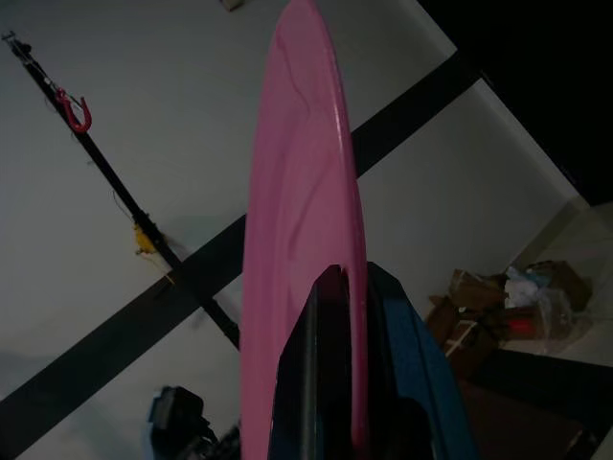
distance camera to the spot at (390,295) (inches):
3.2
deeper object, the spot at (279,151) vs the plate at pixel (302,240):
spot at (279,151)
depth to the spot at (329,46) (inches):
3.6
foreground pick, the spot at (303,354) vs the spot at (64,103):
spot at (303,354)
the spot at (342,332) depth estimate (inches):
2.8
